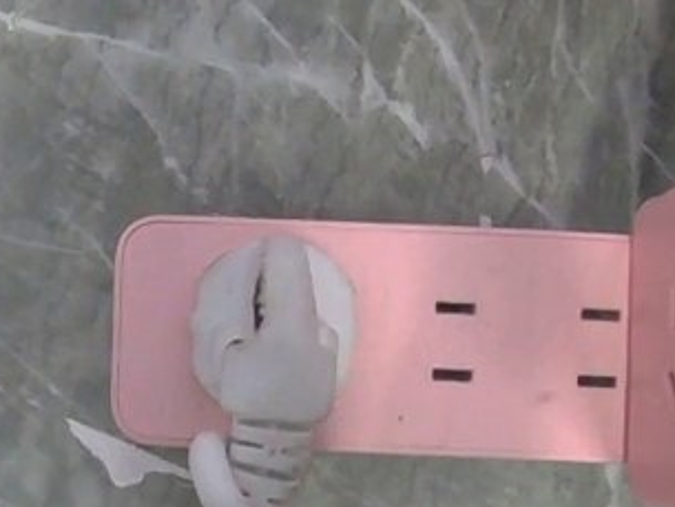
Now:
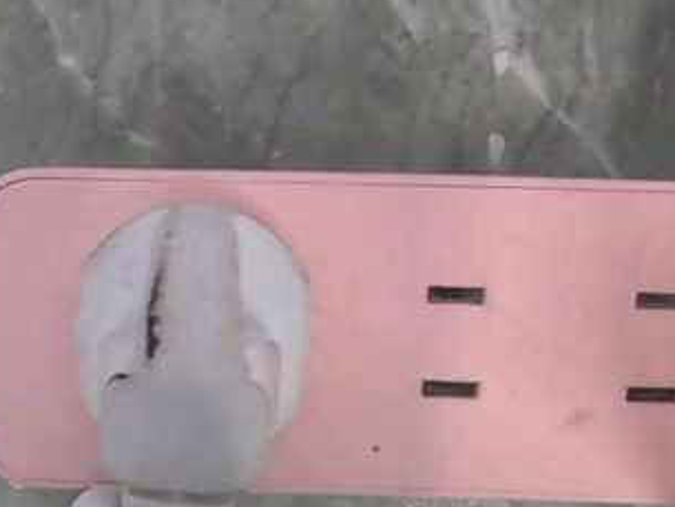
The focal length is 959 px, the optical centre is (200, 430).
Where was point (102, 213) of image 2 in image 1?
[207, 258]
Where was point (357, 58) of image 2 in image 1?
[380, 161]
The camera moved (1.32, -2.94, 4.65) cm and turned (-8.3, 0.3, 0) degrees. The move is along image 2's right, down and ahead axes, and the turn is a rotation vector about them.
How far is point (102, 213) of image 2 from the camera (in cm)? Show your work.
Same point in image 1: (207, 258)
Lens distortion: small
Without the rotation = (207, 258) rotated by (8.3, -0.3, 0) degrees = (202, 110)
Disparity in y = 110 - 213 = -103 px
Pixels from centre = 110 - 430 = -320 px
Depth = (focal length · move down - pixels from centre · move ahead) / disparity = (959 · (-2.94) - (-320) · 4.65) / (-103) = (-2819.46 - (-1488)) / (-103) = -1331.46 / (-103) = 12.9 cm
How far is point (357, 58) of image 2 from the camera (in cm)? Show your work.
Same point in image 1: (380, 161)
Lens distortion: small
Without the rotation = (380, 161) rotated by (8.3, -0.3, 0) degrees = (384, 4)
Disparity in y = 4 - 58 = -54 px
Pixels from centre = 4 - 430 = -426 px
Depth = (focal length · move down - pixels from centre · move ahead) / disparity = (959 · (-2.94) - (-426) · 4.65) / (-54) = (-2819.46 - (-1980.9)) / (-54) = -838.56 / (-54) = 15.5 cm
